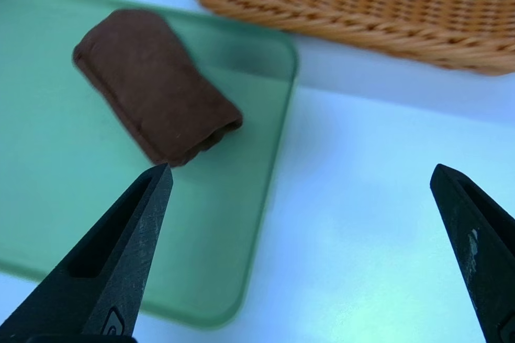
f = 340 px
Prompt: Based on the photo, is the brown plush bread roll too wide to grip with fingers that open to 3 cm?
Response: yes

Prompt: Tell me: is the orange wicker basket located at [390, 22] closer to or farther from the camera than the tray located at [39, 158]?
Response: closer

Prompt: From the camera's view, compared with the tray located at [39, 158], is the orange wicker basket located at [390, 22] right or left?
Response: right

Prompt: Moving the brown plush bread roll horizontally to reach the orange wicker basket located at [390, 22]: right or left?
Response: right

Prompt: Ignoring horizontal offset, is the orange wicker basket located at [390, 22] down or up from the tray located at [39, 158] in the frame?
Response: up

